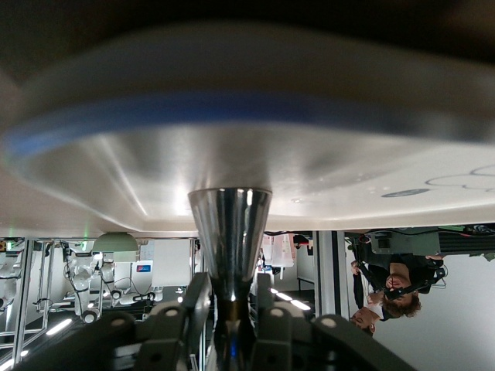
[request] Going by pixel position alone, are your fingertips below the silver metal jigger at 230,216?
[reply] yes
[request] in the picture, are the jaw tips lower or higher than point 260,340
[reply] higher
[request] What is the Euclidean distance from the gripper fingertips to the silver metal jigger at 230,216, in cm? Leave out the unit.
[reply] 6.3
